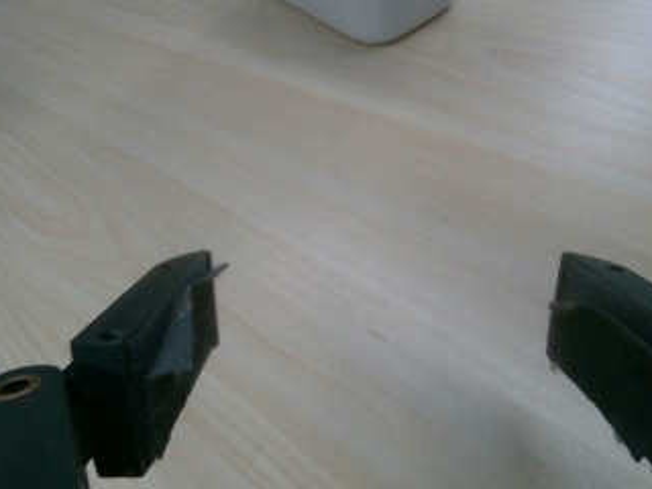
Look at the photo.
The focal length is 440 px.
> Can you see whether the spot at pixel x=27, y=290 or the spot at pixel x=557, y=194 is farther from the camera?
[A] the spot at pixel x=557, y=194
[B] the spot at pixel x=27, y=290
B
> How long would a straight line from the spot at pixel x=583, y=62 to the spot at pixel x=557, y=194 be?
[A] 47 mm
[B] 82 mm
B
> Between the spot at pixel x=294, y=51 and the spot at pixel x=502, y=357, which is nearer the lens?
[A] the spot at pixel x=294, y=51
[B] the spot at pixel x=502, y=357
B
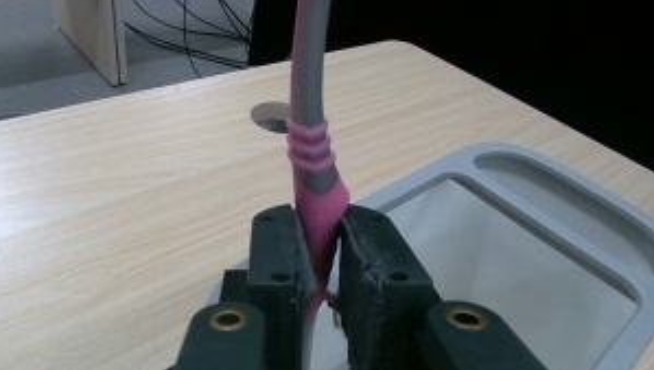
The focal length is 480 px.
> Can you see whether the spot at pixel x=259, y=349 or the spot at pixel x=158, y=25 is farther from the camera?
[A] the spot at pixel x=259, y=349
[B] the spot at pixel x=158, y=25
B
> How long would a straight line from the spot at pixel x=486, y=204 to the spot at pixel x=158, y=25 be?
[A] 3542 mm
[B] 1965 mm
B
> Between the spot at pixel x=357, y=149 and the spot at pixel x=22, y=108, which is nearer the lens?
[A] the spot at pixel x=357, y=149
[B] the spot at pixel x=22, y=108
A
